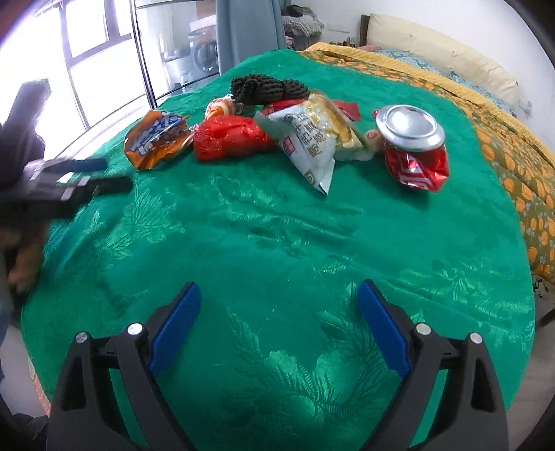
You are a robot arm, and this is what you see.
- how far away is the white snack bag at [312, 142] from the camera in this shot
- 15.8cm
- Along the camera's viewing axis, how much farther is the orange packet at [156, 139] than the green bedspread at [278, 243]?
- 5.3cm
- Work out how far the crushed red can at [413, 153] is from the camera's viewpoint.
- 14.1cm
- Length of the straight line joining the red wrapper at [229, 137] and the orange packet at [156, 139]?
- 8.7cm
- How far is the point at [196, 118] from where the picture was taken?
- 28.5cm
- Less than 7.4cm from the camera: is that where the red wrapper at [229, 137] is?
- no
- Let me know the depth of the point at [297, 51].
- 59.5cm
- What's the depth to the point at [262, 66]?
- 48.0cm
